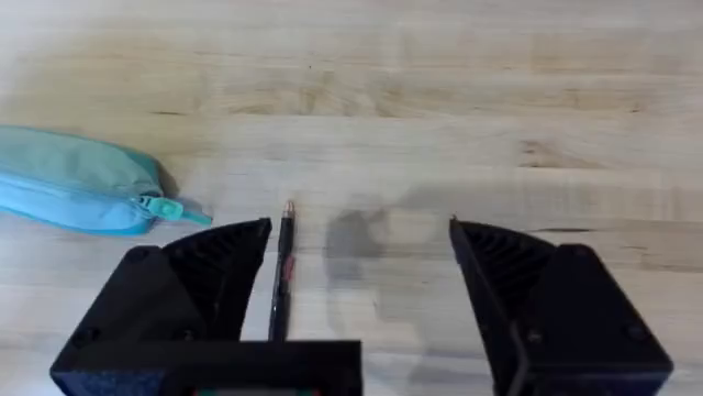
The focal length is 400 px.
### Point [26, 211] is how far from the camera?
Somewhere near 14.9 inches.

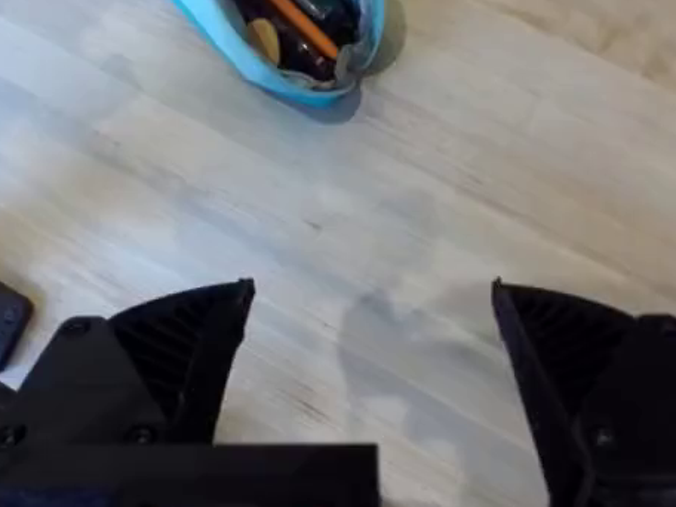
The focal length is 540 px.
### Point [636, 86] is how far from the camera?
Somewhere near 15.2 inches.

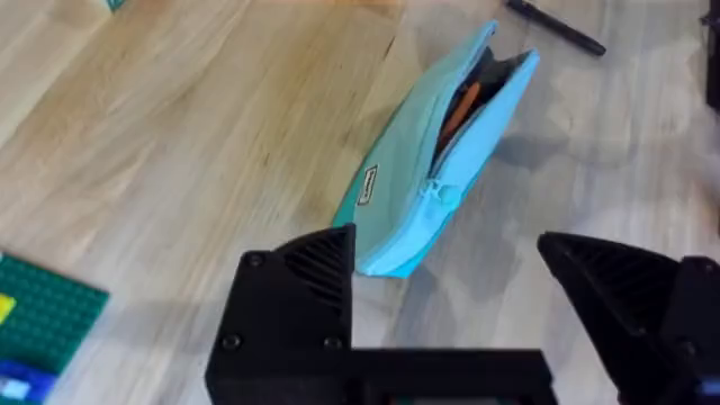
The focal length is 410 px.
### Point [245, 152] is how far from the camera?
Somewhere near 13.5 inches.

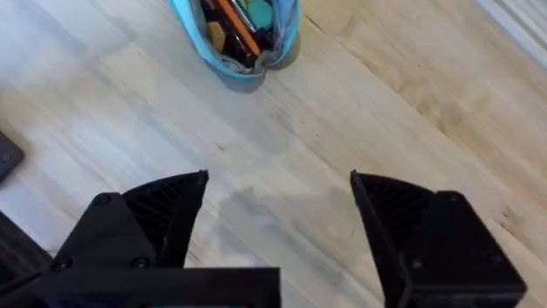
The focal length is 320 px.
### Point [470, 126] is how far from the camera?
Somewhere near 17.0 inches.

